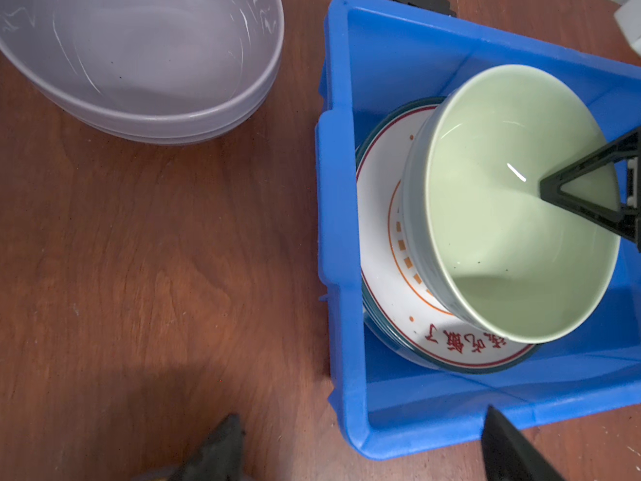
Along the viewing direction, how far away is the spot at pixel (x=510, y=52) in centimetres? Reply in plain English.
Its depth is about 22.4 cm.
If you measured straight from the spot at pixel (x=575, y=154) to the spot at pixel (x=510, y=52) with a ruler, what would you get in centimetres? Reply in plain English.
The distance is about 8.4 cm.
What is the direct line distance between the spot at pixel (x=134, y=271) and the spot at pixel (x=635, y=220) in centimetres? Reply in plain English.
About 31.9 cm apart.
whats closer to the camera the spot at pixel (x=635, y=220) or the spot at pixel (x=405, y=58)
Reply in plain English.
The spot at pixel (x=635, y=220) is nearer the lens.
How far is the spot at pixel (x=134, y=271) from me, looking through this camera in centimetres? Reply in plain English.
24.0 cm.
